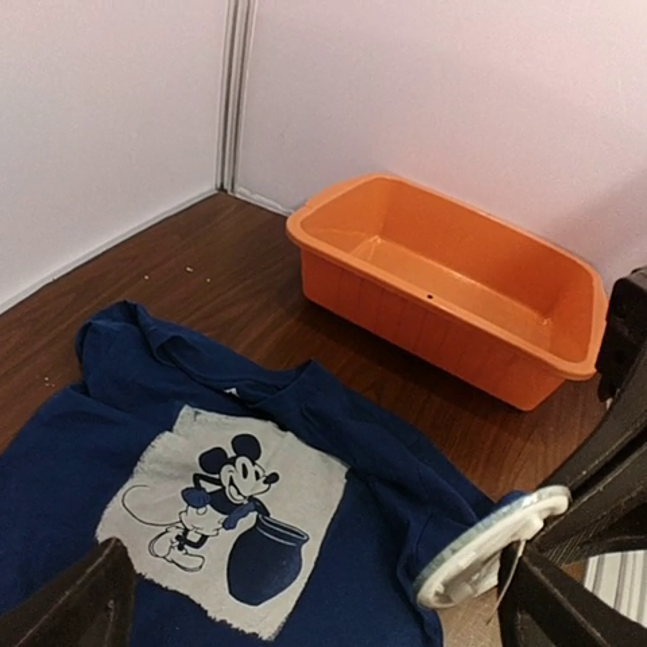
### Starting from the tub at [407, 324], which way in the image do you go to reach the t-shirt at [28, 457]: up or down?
down

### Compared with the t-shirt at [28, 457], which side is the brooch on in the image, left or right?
right

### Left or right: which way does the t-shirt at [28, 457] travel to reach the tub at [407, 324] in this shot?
right

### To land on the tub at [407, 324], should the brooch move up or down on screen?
up

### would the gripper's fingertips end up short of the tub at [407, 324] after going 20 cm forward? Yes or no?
yes

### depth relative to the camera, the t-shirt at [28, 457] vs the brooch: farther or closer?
farther

